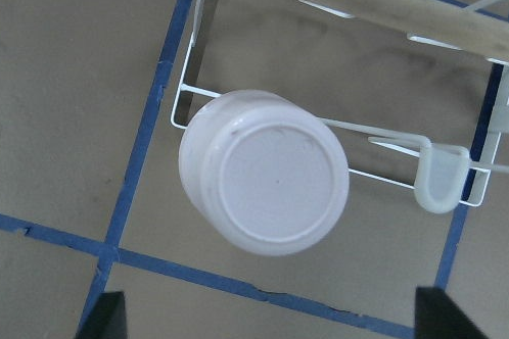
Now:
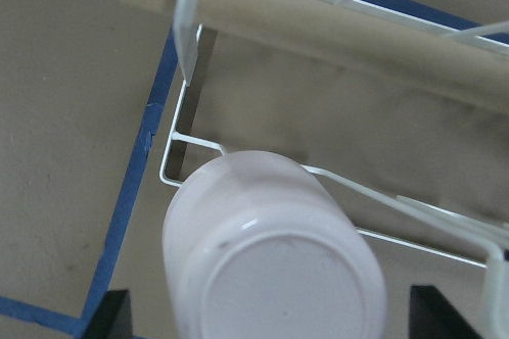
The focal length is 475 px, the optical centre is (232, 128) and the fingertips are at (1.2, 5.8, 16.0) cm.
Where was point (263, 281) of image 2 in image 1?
[262, 158]
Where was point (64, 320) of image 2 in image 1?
[91, 243]
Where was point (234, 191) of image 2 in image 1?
[239, 104]
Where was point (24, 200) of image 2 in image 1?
[55, 143]
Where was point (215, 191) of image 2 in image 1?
[224, 108]
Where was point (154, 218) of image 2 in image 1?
[166, 157]
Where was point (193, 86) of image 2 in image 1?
[197, 46]
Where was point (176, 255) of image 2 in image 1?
[197, 153]
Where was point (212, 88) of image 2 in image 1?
[213, 48]
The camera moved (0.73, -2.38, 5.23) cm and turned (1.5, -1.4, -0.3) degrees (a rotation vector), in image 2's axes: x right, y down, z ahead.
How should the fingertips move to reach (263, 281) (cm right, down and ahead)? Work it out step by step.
Match in image 1: (262, 158)
Lens distortion: small
Corrected for the turn = (262, 158) rotated by (-1.5, 1.4, 0.3) degrees = (274, 171)
Disparity in y = 171 - 281 = -110 px
Pixels from centre = 171 - 128 = 43 px
Depth = (focal length · move down - pixels from centre · move ahead) / disparity = (475 · (-2.38) - 43 · 5.23) / (-110) = (-1130.5 - 224.89) / (-110) = -1355.39 / (-110) = 12.3 cm
Right of the camera = (x - centre x) · depth / focal length = (263 - 232) · 12.3 / 475 = 0.8 cm
Down from the camera = (y - centre y) · depth / focal length = (281 - 128) · 12.3 / 475 = 4.0 cm
Offset = (right, down, depth) - fingertips = (0.8, 4.0, 12.3) - (1.2, 5.8, 16.0) = (-0.4, -1.8, -3.7) cm
Would closing now pinch that exact spot? no
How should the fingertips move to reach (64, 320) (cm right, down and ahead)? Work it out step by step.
Match in image 1: (91, 243)
Lens distortion: small
Corrected for the turn = (91, 243) rotated by (-1.5, 1.4, 0.3) degrees = (102, 255)
Disparity in y = 255 - 320 = -65 px
Pixels from centre = 255 - 128 = 127 px
Depth = (focal length · move down - pixels from centre · move ahead) / disparity = (475 · (-2.38) - 127 · 5.23) / (-65) = (-1130.5 - 664.21) / (-65) = -1794.71 / (-65) = 27.6 cm
Right of the camera = (x - centre x) · depth / focal length = (64 - 232) · 27.6 / 475 = -9.8 cm
Down from the camera = (y - centre y) · depth / focal length = (320 - 128) · 27.6 / 475 = 11.2 cm
Offset = (right, down, depth) - fingertips = (-9.8, 11.2, 27.6) - (1.2, 5.8, 16.0) = (-11.0, 5.4, 11.6) cm
Would closing now pinch that exact spot? no
